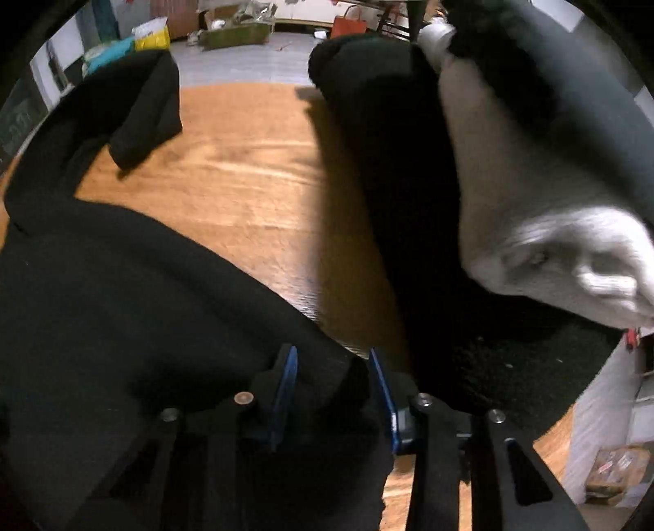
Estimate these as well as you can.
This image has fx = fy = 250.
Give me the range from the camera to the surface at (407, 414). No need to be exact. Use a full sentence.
From where the picture was taken, the surface at (407, 414) is about 7 centimetres away.

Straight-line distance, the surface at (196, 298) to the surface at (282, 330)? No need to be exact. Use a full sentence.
The segment joining the surface at (196, 298) and the surface at (282, 330) has a length of 5 centimetres.

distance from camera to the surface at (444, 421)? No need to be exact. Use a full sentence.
In camera coordinates, the surface at (444, 421) has a depth of 6 centimetres.

